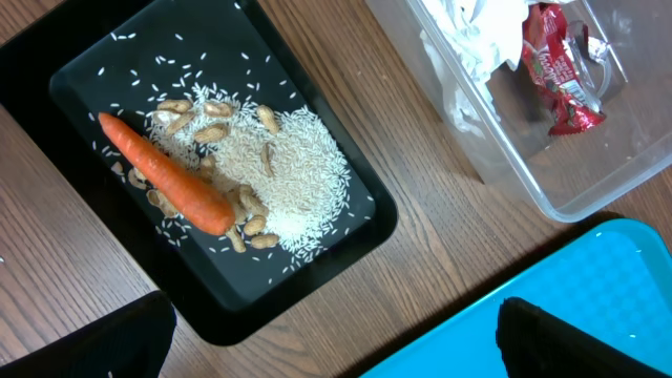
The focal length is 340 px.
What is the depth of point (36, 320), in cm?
30.0
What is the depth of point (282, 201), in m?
0.293
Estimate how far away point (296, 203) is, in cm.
29.4
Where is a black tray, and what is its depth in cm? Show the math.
Location: (66, 38)
Opposite edges: (97, 211), (301, 67)
Span in the image = √((301 − 97)² + (211 − 67)²) = 250 px
Physical span ≈ 19.2 cm
Distance = focal length × physical span / span in the image = 340 × 19.2 / 250 = 26.1 cm
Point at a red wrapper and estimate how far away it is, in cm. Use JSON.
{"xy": [551, 59], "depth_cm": 25.2}
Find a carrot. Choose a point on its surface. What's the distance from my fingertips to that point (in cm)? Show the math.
Where the fingertips would meet: pixel (334, 311), depth ≈ 9.5 cm
Carrot: pixel (204, 206), depth ≈ 26.2 cm
Ahead = object depth − fingertip depth = 26.2 − 9.5 = 16.7 cm
Right of the fingertips ≈ -10.2 cm
Down from the fingertips ≈ -2.1 cm
Distance = √(ahead² + right² + down²) = √(16.7² + (-10.2)² + (-2.1)²) = 19.7 cm
